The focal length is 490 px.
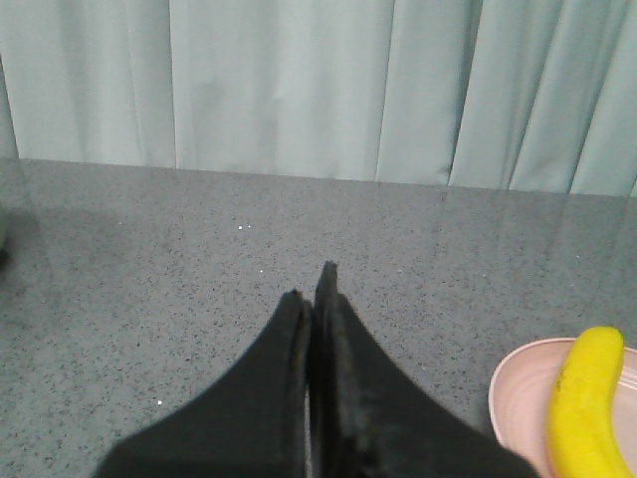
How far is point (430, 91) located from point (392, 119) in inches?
2.59

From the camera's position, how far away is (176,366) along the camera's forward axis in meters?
0.404

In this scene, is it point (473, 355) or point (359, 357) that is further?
point (473, 355)

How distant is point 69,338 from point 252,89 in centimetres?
42.9

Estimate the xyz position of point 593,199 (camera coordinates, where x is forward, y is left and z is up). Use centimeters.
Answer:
(75.9, -42.3, 2.7)

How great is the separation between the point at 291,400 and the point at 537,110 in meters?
0.743

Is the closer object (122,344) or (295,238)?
(122,344)

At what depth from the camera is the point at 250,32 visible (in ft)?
2.234

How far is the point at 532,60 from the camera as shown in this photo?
2.263ft

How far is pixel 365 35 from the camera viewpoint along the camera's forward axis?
67.6 centimetres

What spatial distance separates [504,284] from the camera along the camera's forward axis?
1.758 feet

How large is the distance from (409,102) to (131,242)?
0.427m

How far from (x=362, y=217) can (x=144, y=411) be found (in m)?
0.381

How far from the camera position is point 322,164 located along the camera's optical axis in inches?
30.48

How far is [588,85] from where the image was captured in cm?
71.3

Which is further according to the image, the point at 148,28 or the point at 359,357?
the point at 148,28

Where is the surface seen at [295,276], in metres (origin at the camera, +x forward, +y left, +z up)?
(0.528, 0.026, -0.064)

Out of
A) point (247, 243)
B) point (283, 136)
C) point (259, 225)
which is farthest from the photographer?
point (283, 136)

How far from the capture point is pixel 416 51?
0.680m

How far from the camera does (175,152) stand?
76.8cm

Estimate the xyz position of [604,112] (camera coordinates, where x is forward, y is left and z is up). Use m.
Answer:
(0.721, -0.418, 0.154)

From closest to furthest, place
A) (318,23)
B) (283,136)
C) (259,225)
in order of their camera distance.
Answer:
1. (259,225)
2. (318,23)
3. (283,136)

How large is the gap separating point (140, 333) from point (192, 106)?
1.305 ft
